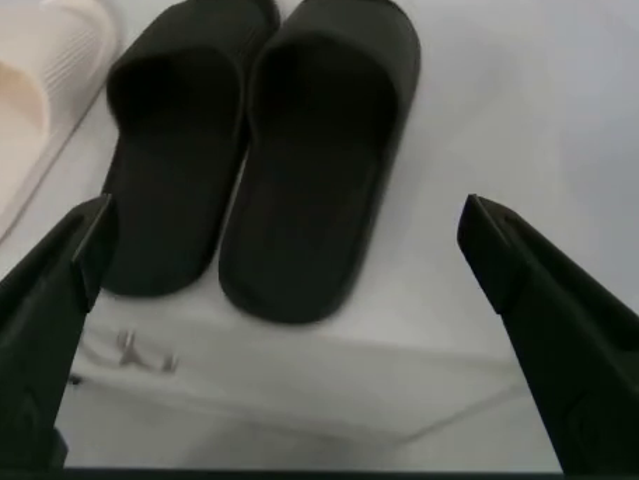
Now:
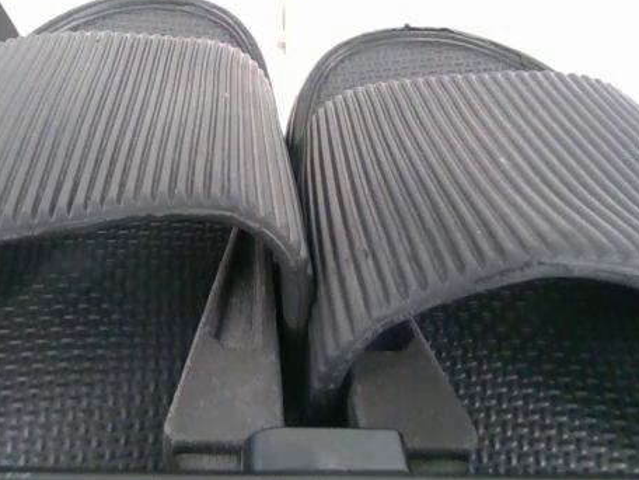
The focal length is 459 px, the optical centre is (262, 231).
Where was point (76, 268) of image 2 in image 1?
out of view
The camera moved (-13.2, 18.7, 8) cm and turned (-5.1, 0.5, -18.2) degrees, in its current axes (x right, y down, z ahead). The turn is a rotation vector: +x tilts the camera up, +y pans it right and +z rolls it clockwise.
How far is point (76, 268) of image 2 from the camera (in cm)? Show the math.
Same point in image 1: out of view, so can't triangulate
Depth ≈ 9.9 cm
